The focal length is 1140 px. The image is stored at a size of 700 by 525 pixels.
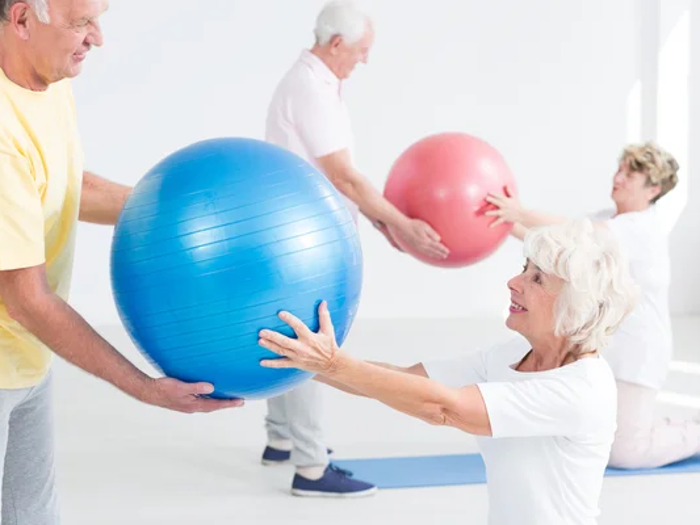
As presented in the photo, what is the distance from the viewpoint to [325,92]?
3.72 m

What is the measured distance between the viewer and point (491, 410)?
6.71 ft

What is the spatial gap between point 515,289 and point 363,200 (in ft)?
5.28

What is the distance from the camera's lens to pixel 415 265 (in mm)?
6999

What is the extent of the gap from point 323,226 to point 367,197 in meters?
1.75

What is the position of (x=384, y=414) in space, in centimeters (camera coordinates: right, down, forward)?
(14, 62, 465)

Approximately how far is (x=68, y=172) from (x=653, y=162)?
2406 millimetres

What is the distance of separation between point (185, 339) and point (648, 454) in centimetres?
232

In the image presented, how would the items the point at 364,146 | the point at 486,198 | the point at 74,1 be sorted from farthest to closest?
the point at 364,146 → the point at 486,198 → the point at 74,1

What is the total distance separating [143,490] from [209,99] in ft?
11.5

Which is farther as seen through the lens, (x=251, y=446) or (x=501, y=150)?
(x=501, y=150)

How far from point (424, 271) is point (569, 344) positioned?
4.84 m

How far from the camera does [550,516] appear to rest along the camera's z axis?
2.11 metres

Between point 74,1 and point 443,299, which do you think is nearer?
point 74,1

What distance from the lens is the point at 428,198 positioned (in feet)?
12.1

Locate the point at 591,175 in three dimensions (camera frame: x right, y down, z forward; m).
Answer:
(1.52, -0.55, 7.12)

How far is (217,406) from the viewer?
209 cm

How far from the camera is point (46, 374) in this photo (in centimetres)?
214

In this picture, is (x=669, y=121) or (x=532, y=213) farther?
(x=669, y=121)

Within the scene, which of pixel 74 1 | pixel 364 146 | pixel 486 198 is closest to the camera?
pixel 74 1

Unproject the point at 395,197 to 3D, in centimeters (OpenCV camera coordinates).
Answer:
(16, -22, 384)

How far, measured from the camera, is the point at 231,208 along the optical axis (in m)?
1.95

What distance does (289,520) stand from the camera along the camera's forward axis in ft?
11.2
